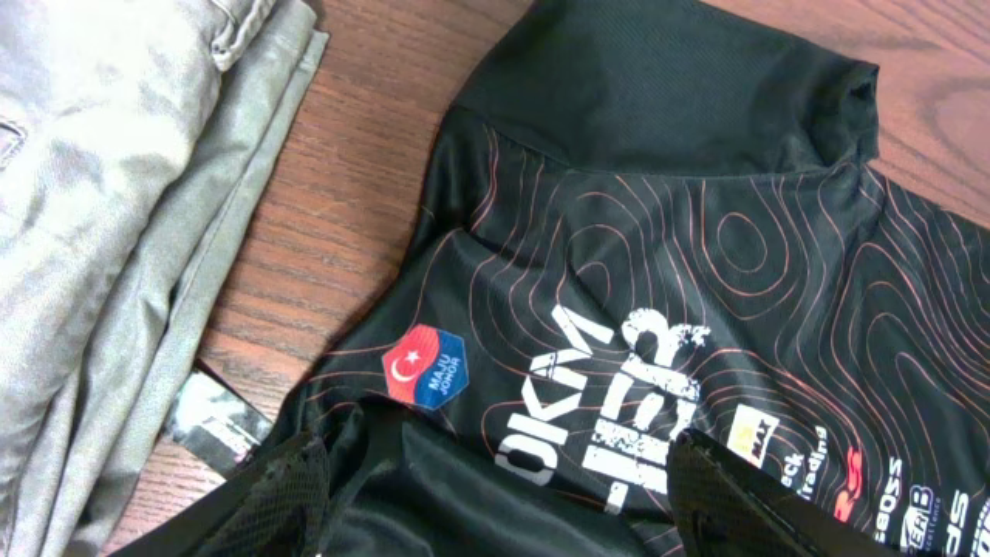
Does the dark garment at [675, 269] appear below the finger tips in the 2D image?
no
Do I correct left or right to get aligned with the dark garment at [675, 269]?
right
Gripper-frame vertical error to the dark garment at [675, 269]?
4.3 centimetres down
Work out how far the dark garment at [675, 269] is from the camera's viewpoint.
27.1 centimetres
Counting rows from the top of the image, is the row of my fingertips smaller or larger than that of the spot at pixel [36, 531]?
smaller
